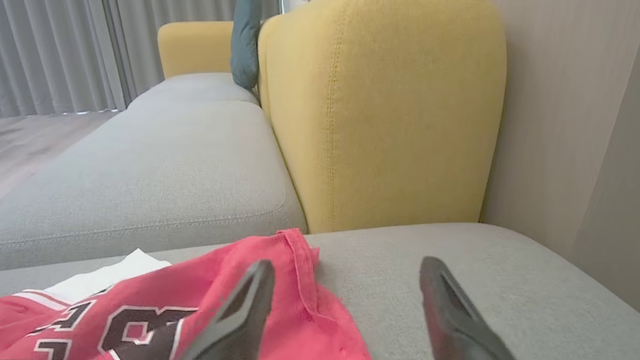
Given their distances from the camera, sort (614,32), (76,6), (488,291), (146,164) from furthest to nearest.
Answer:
(76,6), (146,164), (614,32), (488,291)

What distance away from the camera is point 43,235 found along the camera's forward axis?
22.51 inches

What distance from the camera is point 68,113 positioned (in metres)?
3.44

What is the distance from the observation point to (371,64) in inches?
20.67

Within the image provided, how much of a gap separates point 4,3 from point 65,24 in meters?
0.45

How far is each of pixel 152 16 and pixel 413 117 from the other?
138.00 inches

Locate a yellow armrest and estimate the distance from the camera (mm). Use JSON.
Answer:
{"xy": [379, 93], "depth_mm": 536}

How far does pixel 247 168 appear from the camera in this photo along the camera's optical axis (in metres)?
0.79

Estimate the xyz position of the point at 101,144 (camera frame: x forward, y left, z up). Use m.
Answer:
(0.948, 0.540, 0.084)

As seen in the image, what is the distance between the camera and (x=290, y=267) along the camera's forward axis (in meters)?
0.32

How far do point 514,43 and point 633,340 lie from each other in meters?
0.47

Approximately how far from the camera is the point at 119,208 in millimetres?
616

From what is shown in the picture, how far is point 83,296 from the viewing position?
34.5 cm

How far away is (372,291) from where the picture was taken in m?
0.34

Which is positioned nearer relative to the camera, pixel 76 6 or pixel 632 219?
pixel 632 219

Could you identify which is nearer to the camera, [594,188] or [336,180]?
[594,188]

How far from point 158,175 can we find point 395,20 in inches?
19.57

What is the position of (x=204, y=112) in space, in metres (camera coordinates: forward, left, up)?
(1.330, 0.398, 0.227)
